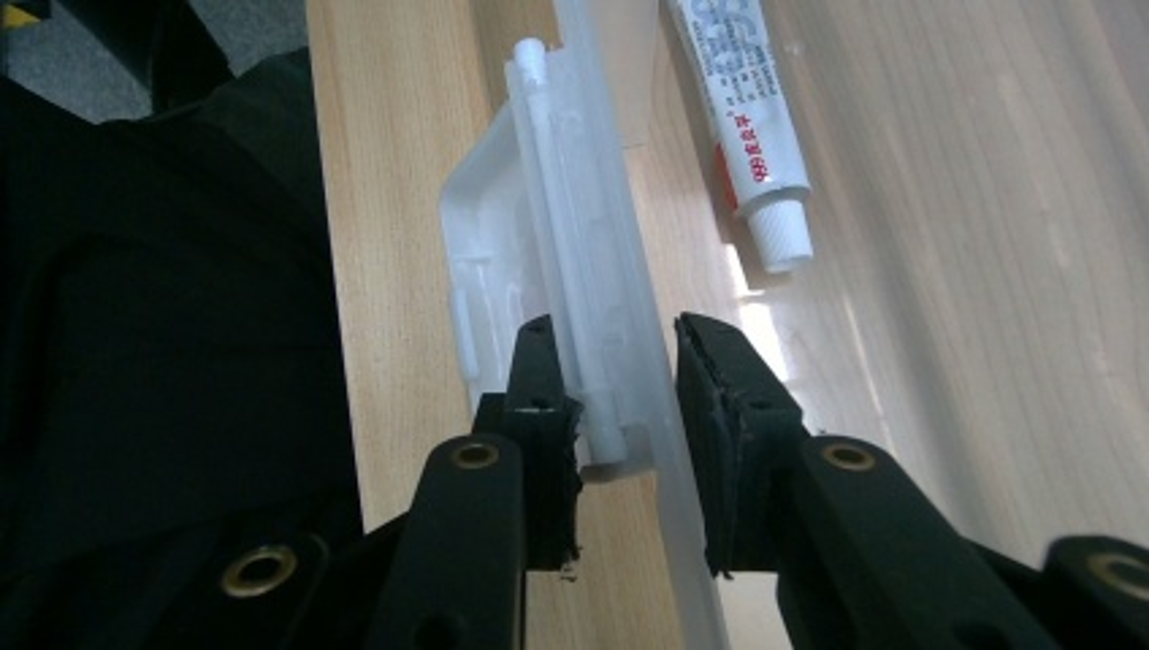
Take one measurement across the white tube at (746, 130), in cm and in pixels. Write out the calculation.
Actual span ~ 2.0 cm
Edges: (715, 139), (789, 120)
Span in pixels = sqrt((789 - 715)**2 + (139 - 120)**2) = 76 px
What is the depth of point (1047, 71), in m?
0.179
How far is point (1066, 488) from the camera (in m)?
0.158
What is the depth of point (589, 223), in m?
0.082
